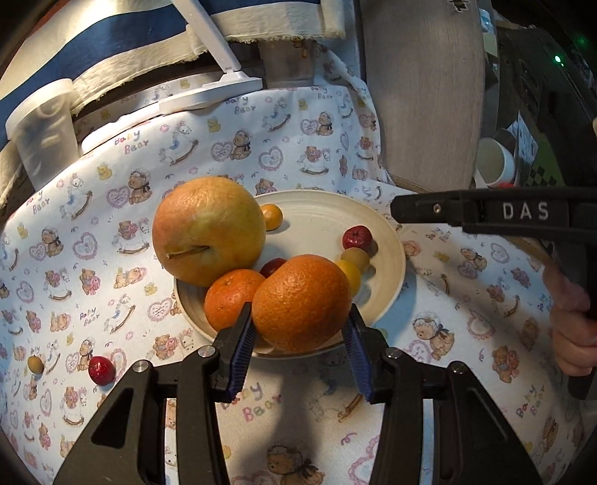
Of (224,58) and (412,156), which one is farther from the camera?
(412,156)

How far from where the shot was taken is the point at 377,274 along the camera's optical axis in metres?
0.182

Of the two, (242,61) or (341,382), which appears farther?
(242,61)

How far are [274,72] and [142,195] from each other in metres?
0.248

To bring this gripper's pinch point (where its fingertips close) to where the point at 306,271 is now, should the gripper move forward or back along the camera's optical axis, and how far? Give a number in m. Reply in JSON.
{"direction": "back", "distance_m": 0.034}

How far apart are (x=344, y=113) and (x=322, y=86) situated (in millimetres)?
59

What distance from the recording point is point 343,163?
13.01 inches

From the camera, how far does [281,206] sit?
0.852 ft

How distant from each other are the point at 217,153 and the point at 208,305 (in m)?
0.187

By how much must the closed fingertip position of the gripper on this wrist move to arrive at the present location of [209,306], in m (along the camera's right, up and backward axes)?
(-0.055, -0.001, -0.003)

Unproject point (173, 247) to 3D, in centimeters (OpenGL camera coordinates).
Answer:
(-8.2, 0.2, -13.5)

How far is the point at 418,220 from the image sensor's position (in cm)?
12.6

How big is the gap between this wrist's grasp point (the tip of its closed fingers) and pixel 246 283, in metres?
0.035

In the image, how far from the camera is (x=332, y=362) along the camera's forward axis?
0.137 meters

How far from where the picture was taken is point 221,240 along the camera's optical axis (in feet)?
0.470

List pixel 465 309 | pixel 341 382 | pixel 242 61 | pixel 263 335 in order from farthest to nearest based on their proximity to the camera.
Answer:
pixel 242 61, pixel 465 309, pixel 341 382, pixel 263 335

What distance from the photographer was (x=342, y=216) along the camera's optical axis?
243mm

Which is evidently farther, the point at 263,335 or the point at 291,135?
the point at 291,135

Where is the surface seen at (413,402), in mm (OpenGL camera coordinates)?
(34, -44, -49)

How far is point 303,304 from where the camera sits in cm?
9.0

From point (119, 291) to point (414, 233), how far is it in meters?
0.348

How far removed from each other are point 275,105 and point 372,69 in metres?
0.190

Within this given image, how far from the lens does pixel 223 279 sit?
146 mm

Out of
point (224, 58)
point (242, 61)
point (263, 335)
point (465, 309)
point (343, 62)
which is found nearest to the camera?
point (263, 335)

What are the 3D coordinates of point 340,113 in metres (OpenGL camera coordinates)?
(0.067, 0.213, -0.310)

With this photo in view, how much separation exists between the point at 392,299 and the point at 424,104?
0.298 meters

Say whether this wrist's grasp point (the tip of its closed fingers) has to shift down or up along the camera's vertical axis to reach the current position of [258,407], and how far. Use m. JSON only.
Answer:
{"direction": "down", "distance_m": 0.063}
